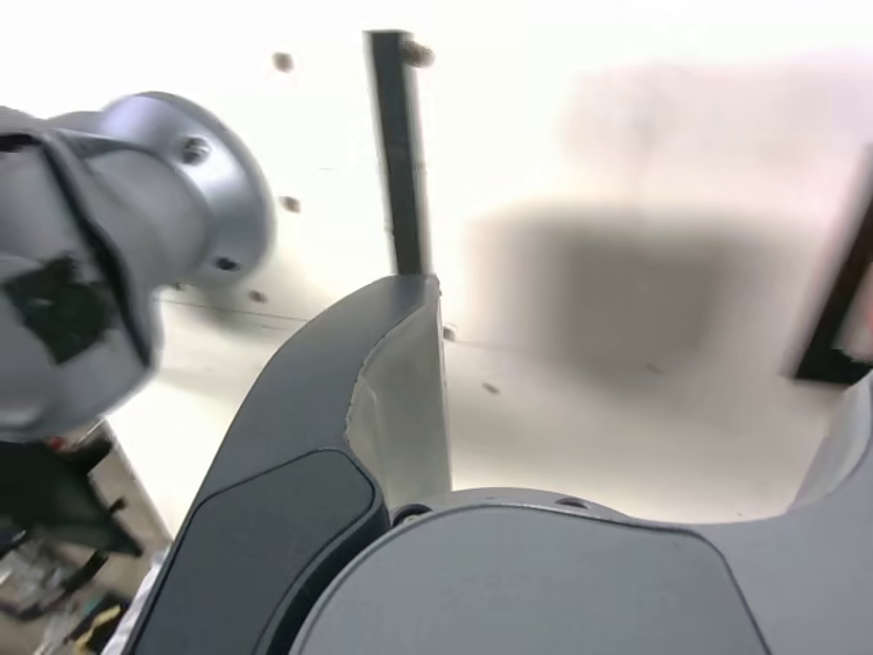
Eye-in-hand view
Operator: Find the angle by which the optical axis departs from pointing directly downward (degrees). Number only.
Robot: 39
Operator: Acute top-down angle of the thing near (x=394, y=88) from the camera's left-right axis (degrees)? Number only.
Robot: 86
